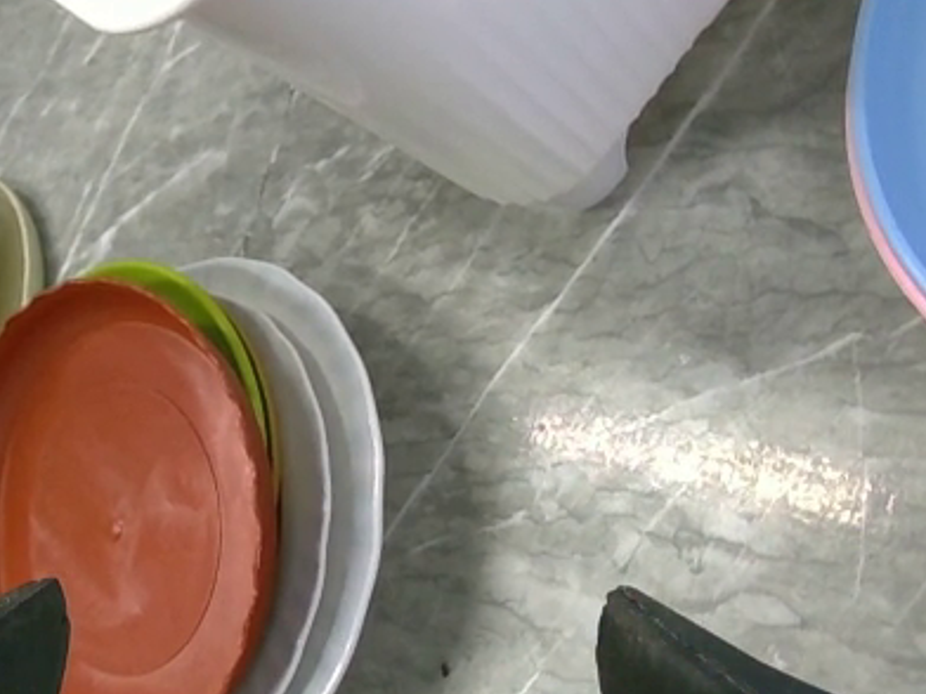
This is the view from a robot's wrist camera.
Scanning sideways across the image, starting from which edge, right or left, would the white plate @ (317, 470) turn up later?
right

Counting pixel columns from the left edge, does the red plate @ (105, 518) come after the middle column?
no

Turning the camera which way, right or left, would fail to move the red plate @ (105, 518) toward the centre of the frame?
right

